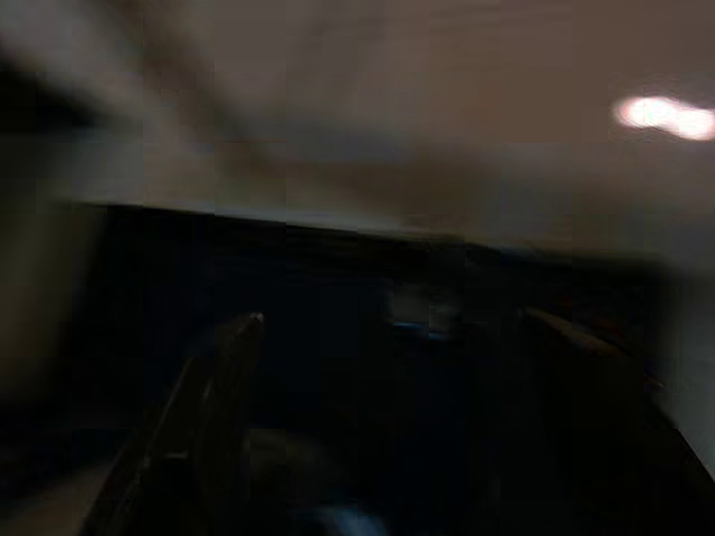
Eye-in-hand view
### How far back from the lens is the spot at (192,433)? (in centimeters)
6.9 cm

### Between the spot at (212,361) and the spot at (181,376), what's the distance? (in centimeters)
0.6 cm

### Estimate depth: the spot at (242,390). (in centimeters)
8.8 cm

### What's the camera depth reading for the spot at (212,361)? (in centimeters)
8.2 cm

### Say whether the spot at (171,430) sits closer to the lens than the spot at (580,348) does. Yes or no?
yes

